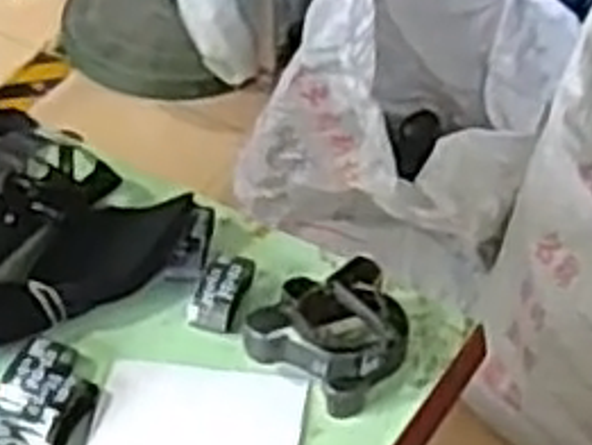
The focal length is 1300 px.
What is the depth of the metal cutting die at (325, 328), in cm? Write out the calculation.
Endpoints: (364, 256), (267, 364)
Actual size: about 11.4 cm
Apparent size = sqrt((364 - 267)^2 + (364 - 256)^2) = 145 px
Distance = focal length * actual size / apparent size = 1300 * 11.4 / 145 = 102.2 cm
